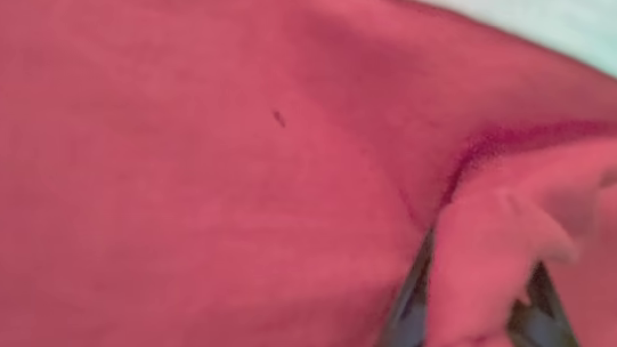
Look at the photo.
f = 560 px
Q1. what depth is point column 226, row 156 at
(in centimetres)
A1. 14.5 cm.

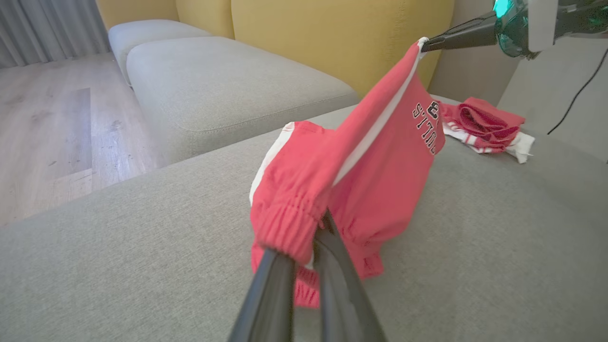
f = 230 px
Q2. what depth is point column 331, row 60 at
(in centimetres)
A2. 82.6 cm.

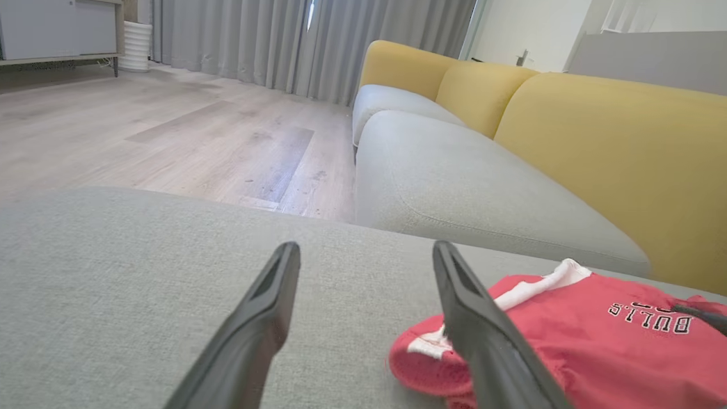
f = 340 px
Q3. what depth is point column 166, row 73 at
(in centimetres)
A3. 295.2 cm.

